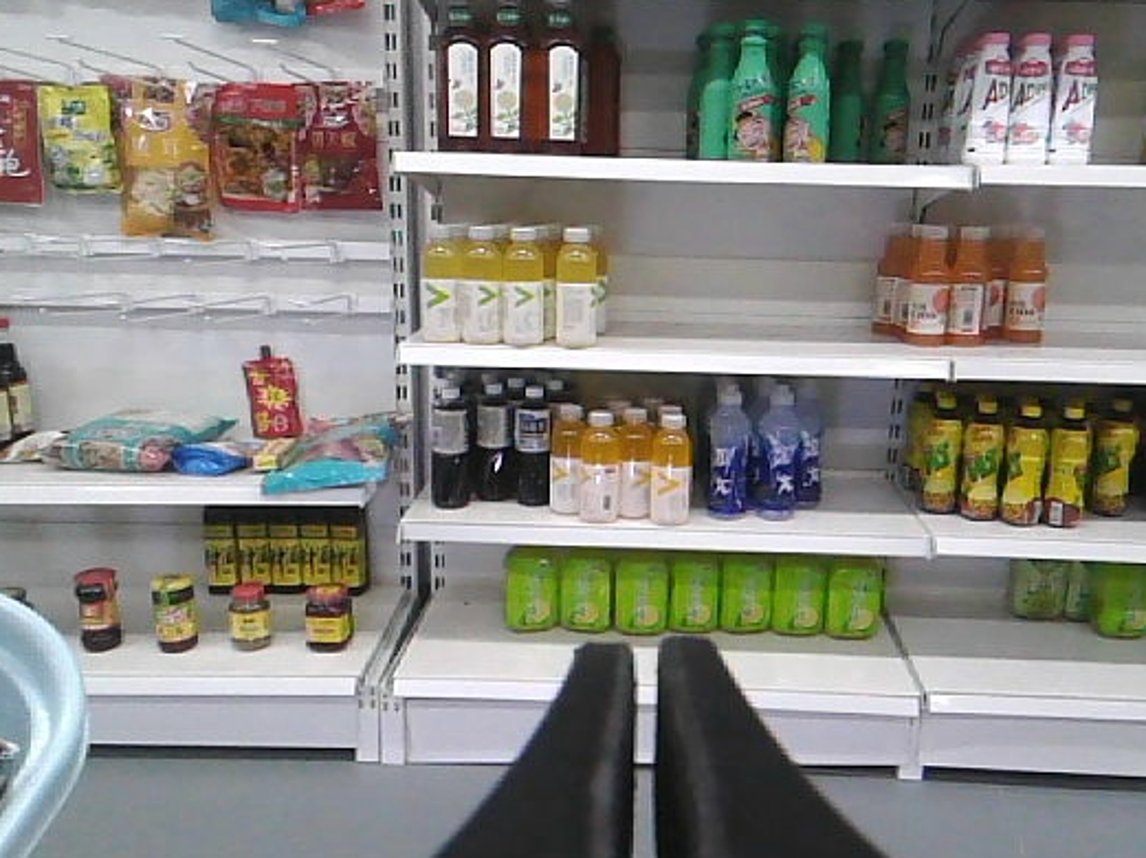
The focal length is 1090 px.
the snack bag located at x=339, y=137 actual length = 0.2 m
